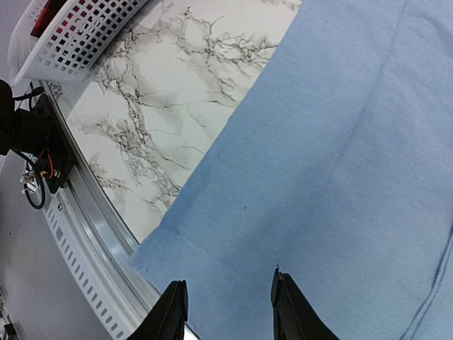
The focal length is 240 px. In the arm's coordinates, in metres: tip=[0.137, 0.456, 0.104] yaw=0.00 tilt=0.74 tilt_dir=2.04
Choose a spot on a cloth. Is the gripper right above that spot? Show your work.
Cloth: at (323, 182)
Going straight down, the gripper lands at: (266, 257)
Gap right in the image ≈ 0.044 m
Gap up in the image ≈ 0.053 m
Image right, in the arm's axes = (cos(yaw), sin(yaw)) = (cos(0.00), sin(0.00)) = (1.000, 0.000)
Image up, in the arm's axes = (-sin(yaw), cos(yaw)) = (0.000, 1.000)
Move = gap right × image right + gap up × image up = 0.044 × (1.000, 0.000) + 0.053 × (0.000, 1.000) = (0.044, 0.053) m
Goal = tip + move = (0.137, 0.456) + (0.044, 0.053) = (0.181, 0.509) m
Length of the move = √(0.044² + 0.053²) = 0.069 m
Lined up (within 0.02 m)? 0.069 ≥ 0.02, so no
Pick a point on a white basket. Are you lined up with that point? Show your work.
White basket: at (79, 33)
Going straight down, the gripper lands at: (266, 257)
Gap right in the image ≈ -0.195 m
Gap up in the image ≈ 0.242 m
Image right, in the arm's axes = (cos(yaw), sin(yaw)) = (cos(0.00), sin(0.00)) = (1.000, 0.000)
Image up, in the arm's axes = (-sin(yaw), cos(yaw)) = (0.000, 1.000)
Move = gap right × image right + gap up × image up = -0.195 × (1.000, 0.000) + 0.242 × (0.000, 1.000) = (-0.195, 0.242) m
Goal = tip + move = (0.137, 0.456) + (-0.195, 0.242) = (-0.058, 0.698) m
Length of the move = √((-0.195)² + 0.242²) = 0.311 m
Lined up (within 0.02 m)? 0.311 ≥ 0.02, so no
